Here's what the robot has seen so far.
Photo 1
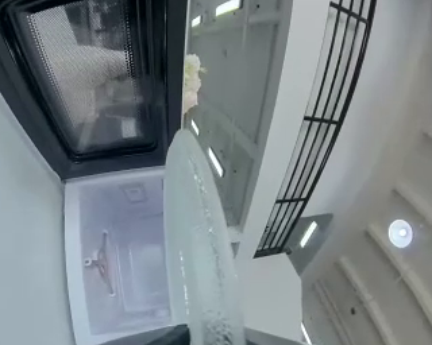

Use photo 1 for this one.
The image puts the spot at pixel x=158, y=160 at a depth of 377 mm.
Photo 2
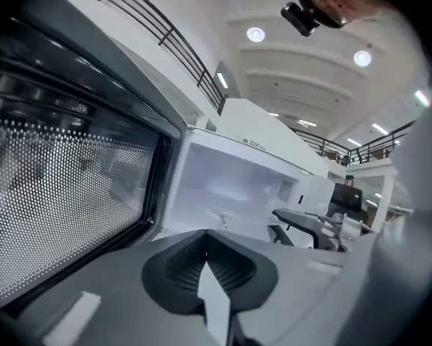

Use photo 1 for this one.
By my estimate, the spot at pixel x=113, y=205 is 381 mm from the camera.
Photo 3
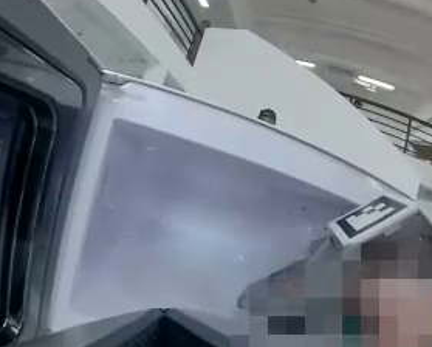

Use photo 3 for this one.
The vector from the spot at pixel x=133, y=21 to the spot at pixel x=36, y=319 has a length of 3180 mm.
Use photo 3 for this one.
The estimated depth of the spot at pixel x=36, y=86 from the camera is 82 mm.
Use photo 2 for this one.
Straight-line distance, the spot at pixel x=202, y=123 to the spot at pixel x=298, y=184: 3495 mm.
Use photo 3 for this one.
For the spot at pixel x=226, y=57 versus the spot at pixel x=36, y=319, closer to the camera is the spot at pixel x=36, y=319.
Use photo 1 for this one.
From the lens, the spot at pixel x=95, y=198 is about 374 mm away.
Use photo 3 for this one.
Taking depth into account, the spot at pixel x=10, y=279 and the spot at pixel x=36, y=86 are 116 mm apart.
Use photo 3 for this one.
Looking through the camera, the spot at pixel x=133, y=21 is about 2484 mm away.
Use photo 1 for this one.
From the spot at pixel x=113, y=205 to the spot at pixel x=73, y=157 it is 122 mm.
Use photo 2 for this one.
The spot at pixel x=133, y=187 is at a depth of 126 mm.
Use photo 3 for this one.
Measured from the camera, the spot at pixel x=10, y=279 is 98 mm away.
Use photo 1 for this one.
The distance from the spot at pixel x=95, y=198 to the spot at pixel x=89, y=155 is 88 mm.
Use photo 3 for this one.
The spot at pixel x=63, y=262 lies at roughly 154 mm from the camera.
